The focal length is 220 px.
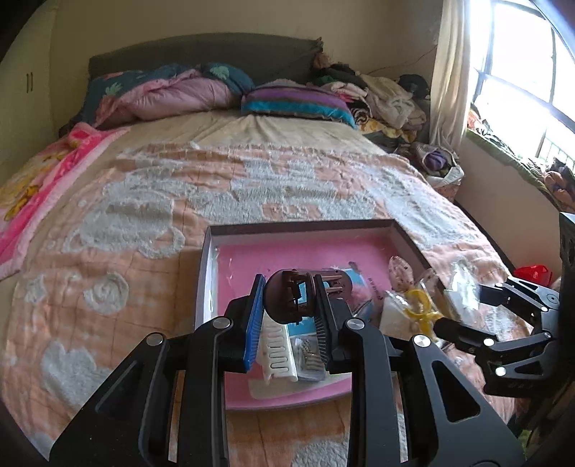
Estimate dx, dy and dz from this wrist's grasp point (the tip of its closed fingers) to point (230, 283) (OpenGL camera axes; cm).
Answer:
(-6.9, -3.3, -13.1)

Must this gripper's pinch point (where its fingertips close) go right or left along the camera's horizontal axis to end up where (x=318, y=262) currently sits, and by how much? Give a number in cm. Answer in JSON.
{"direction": "right", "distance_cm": 4.4}

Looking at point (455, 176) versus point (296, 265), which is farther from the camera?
point (455, 176)

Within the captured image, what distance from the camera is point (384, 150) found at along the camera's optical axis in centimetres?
151.6

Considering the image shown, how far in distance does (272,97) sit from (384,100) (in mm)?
963

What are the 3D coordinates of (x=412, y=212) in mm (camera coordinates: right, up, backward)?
(293, 38, -457)

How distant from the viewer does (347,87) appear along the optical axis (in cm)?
132.8

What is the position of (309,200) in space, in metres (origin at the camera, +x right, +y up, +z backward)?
(0.045, 0.054, -0.428)

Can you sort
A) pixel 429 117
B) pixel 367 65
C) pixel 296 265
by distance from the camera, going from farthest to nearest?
pixel 367 65, pixel 429 117, pixel 296 265

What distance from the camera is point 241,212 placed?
0.37 meters

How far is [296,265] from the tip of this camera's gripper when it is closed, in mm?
166

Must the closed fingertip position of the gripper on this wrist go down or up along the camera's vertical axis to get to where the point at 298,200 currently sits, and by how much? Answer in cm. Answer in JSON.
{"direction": "up", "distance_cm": 8.9}

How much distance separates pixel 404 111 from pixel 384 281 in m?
1.62

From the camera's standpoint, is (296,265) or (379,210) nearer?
(296,265)

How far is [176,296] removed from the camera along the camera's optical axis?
9.11 inches

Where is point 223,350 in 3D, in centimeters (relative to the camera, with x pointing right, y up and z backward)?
(-2.2, -4.3, -6.6)

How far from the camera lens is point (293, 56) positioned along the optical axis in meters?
1.49

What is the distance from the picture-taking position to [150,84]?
2.519ft

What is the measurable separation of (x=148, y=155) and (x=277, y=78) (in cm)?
152.4

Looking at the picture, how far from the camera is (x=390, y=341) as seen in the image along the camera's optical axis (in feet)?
0.23

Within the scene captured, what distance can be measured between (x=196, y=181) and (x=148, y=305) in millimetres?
285

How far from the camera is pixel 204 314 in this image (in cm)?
20.4

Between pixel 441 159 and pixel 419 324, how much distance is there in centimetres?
150.4

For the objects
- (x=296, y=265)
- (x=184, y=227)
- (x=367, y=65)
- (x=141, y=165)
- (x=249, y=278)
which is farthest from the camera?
(x=367, y=65)

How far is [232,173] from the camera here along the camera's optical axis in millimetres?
468

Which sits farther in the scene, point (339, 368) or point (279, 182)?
point (279, 182)

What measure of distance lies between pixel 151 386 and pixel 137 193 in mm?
444
